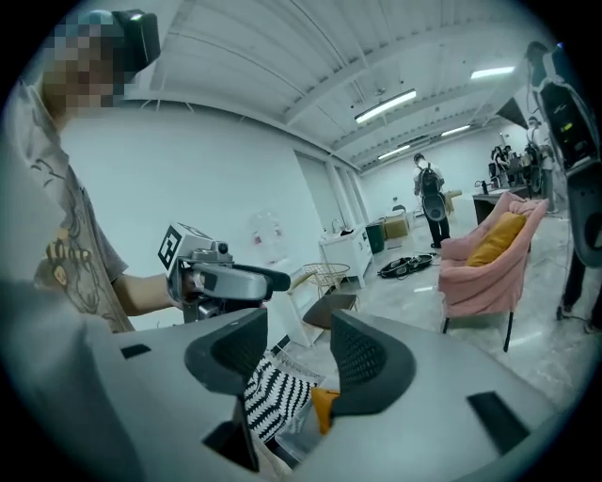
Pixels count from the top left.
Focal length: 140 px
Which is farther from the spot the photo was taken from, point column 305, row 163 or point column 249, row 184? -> point column 305, row 163
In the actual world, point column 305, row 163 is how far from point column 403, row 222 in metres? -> 2.92
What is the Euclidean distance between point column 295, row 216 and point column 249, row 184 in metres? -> 0.72
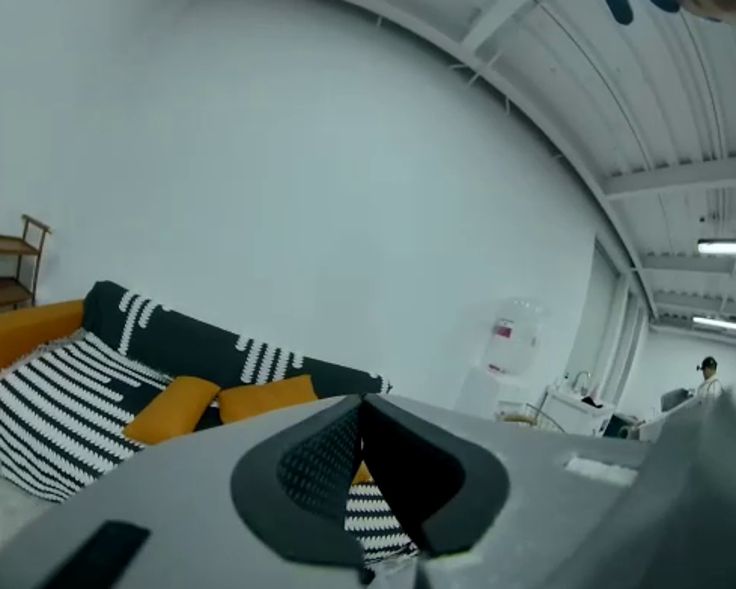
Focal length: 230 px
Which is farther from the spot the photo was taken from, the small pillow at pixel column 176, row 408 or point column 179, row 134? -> point column 179, row 134
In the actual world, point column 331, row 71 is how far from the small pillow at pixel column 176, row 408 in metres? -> 1.75
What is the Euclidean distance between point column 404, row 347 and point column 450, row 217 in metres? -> 0.79
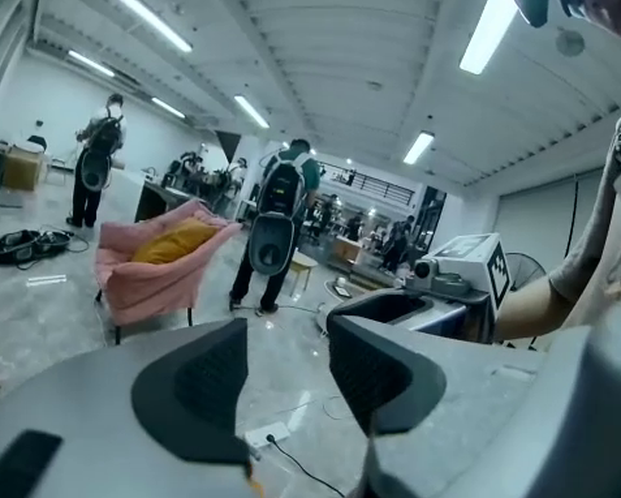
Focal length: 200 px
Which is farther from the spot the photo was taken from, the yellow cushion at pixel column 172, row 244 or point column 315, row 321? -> point column 315, row 321
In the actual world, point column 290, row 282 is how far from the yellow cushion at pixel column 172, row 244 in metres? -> 2.21
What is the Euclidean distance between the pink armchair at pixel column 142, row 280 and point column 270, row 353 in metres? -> 1.08
